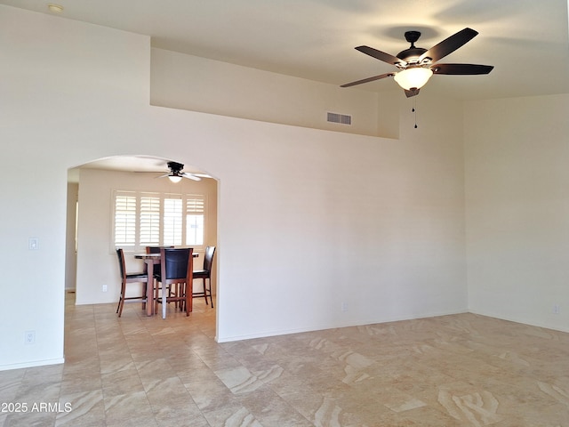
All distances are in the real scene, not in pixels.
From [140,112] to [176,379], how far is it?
276 centimetres

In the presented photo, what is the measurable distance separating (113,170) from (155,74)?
9.91ft

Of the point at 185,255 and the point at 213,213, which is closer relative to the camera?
the point at 185,255

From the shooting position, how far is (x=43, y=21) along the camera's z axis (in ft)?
12.7

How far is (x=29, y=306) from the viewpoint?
3.72m

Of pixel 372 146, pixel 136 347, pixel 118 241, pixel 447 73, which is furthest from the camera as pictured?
pixel 118 241

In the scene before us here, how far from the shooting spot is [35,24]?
12.6 feet

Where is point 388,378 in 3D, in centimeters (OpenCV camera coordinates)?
(92, 147, 350)

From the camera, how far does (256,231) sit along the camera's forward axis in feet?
16.0

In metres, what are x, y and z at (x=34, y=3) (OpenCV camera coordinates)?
(-2.32, -1.95, 3.65)

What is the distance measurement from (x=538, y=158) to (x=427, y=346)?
10.5 feet

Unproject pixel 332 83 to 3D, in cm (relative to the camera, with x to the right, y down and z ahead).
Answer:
(72, -193, 583)

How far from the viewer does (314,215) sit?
5.27m

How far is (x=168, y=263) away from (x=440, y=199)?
14.3 feet

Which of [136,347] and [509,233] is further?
[509,233]

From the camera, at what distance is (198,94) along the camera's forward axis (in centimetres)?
508

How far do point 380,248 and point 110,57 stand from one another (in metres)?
4.19

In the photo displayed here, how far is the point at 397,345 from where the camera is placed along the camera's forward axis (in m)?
4.52

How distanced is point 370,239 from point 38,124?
4251 millimetres

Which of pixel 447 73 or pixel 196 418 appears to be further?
pixel 447 73

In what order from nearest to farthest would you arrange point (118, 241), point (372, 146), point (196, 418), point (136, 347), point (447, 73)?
point (196, 418) < point (447, 73) < point (136, 347) < point (372, 146) < point (118, 241)

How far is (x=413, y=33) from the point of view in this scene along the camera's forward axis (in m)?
3.83

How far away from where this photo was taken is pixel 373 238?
569 cm
